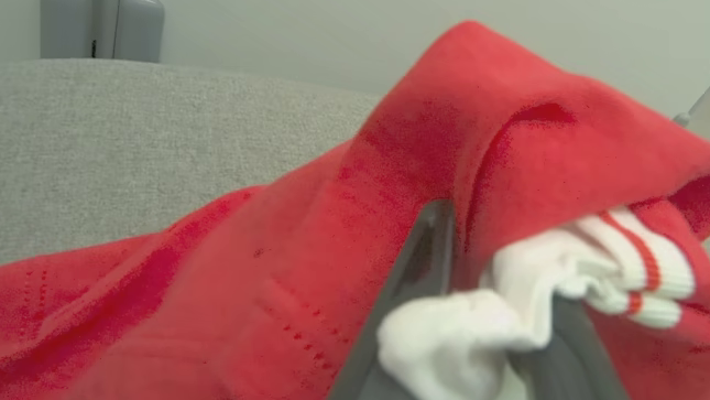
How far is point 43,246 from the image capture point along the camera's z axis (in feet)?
0.765

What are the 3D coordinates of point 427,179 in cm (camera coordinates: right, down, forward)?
(1.5, -0.4, 10.9)

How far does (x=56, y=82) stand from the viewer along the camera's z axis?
31.4cm

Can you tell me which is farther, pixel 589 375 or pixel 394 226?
pixel 394 226

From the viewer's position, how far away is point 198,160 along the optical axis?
0.282 meters

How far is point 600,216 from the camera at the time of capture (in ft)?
0.286

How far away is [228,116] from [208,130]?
0.019 metres

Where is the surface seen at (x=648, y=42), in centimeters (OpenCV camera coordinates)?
(48.0, -25.9, 80.6)

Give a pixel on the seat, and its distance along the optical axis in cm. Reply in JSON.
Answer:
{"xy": [30, 152], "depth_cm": 27.1}

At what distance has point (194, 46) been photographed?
2.167 feet

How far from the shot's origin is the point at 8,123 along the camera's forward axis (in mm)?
287

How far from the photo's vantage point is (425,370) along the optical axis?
0.069 m

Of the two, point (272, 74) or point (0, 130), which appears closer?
point (0, 130)

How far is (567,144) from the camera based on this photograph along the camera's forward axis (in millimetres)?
93

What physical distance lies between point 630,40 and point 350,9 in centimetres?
46.4

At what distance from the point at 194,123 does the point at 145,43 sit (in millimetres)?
379

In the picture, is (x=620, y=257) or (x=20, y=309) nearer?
(x=620, y=257)

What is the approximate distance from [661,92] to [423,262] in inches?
39.62
